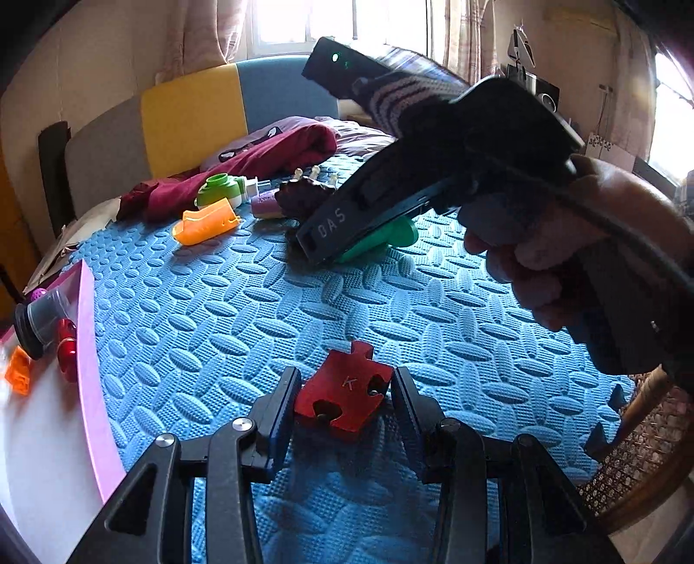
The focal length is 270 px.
Depth check: is the spot at (191, 148) in front of the blue foam mat located at (260, 304) from the camera's point of view?
[a] No
[b] Yes
a
What is the distance between the camera and the spot at (389, 440)?
[a] 11 centimeters
[b] 6 centimeters
a
Find the depth of the spot at (158, 291).
[a] 19 centimeters
[b] 9 centimeters
a
Please estimate how far the spot at (148, 451) lies from the blue foam mat located at (260, 304).
[a] 61 centimeters
[b] 28 centimeters
[c] 13 centimeters
c
How far is the spot at (558, 290) from the spot at (158, 291)?
[a] 27 centimeters
[b] 38 centimeters
a
distance from camera to the spot at (148, 451)?
[a] 9 centimeters
[b] 14 centimeters
[c] 6 centimeters
c
the depth at the spot at (355, 448)?
[a] 5 centimeters
[b] 51 centimeters
[c] 24 centimeters
[d] 11 centimeters
d
For the log: distance between the spot at (191, 148) and the spot at (355, 448)?
[a] 100 centimeters
[b] 48 centimeters
a
